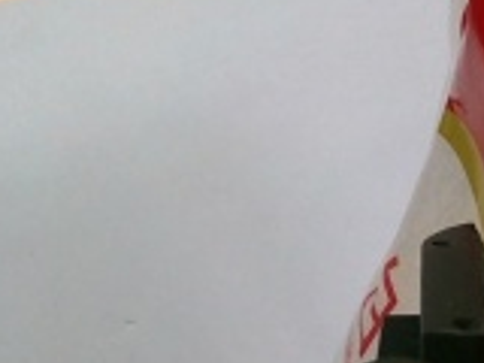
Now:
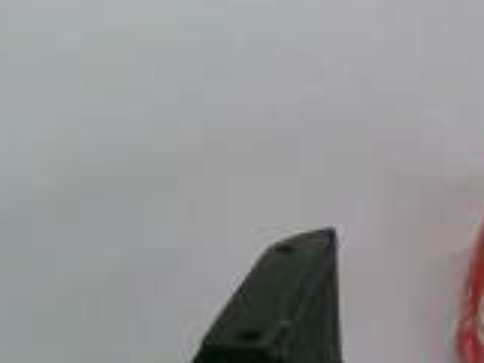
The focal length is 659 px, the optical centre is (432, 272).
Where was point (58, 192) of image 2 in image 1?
out of view
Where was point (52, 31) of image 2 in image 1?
out of view
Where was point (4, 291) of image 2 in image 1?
out of view
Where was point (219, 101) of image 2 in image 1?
out of view
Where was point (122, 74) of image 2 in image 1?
out of view
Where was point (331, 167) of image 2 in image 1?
out of view
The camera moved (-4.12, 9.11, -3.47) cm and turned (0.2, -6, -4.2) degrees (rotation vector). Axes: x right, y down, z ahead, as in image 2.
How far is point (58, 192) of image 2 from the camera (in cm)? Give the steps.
Match in image 1: out of view, so can't triangulate
Estimated depth: about 21.5 cm
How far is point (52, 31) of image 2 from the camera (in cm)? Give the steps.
Match in image 1: out of view, so can't triangulate
Estimated depth: about 24.6 cm
